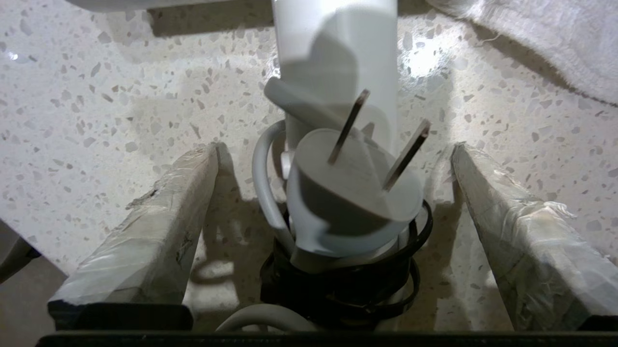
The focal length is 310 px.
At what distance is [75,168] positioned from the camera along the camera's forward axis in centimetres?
15.1

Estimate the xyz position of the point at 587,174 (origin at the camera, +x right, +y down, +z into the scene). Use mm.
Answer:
(126, 0, 140)

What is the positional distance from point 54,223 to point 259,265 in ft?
0.345

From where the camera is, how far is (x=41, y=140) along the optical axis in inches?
5.81

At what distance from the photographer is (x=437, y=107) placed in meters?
0.137

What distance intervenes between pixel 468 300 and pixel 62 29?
22.8 centimetres

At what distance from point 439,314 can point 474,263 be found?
32 mm

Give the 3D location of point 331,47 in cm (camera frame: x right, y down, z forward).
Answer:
(0.7, -4.0, 9.9)

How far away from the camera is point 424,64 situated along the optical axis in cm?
13.3

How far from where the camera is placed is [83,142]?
148mm

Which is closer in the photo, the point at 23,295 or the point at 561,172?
the point at 561,172

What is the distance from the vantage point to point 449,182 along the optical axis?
143 millimetres

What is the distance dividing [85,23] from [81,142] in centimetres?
5.4

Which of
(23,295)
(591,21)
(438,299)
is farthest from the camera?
(23,295)

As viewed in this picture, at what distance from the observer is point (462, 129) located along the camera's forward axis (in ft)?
0.455

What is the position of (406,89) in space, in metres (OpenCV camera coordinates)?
(0.042, -0.037, 0.136)

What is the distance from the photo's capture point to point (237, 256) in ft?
0.510

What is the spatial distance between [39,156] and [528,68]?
8.94 inches

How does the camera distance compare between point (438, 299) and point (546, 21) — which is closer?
point (546, 21)

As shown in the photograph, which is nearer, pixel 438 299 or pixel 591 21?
pixel 591 21

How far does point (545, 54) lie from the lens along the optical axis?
124mm

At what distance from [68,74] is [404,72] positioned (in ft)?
0.494

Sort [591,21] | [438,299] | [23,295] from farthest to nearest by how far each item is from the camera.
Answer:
[23,295]
[438,299]
[591,21]
